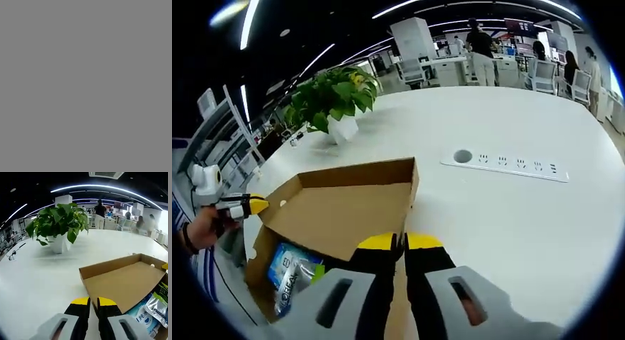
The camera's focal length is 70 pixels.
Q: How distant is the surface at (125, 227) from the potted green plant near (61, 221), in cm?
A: That's roughly 250.1 cm.
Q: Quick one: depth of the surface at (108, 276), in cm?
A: I'd estimate 21.5 cm.
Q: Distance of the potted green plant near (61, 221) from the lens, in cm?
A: Maybe 29.8 cm.
